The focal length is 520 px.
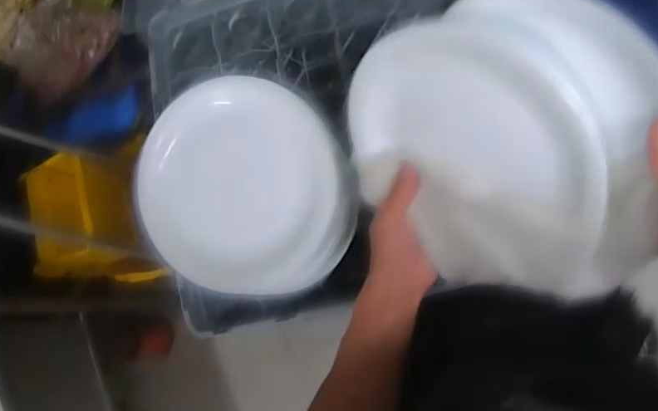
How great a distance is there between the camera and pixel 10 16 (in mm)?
946

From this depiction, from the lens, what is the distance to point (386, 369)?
0.47 meters

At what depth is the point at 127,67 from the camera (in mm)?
1053

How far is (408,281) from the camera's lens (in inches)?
18.70

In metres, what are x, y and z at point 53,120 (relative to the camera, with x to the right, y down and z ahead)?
(-0.662, -0.157, 1.089)

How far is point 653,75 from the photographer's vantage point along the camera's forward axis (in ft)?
0.85

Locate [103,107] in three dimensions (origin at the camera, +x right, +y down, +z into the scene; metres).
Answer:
(-0.543, -0.198, 1.126)

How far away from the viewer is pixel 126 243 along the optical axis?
3.477 feet

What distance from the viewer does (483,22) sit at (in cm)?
32.4

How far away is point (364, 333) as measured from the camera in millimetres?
480

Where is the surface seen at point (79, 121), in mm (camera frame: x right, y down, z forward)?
(-609, -163, 1128)

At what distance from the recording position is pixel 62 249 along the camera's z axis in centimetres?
102.6
